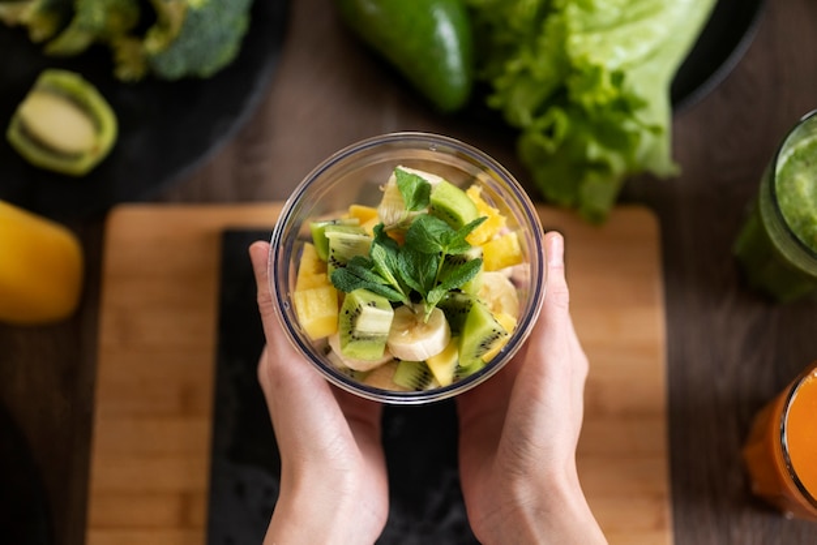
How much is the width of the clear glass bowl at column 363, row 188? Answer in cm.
12.2 cm.
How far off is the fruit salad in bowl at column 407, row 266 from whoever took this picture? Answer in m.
0.521 m.
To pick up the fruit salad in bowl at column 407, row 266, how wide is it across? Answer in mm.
115 mm.
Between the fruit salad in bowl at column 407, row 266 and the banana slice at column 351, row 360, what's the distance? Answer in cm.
4.7 cm.
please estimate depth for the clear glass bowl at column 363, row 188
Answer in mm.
607 mm.
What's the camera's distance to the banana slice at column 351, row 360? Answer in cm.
53.3 cm.
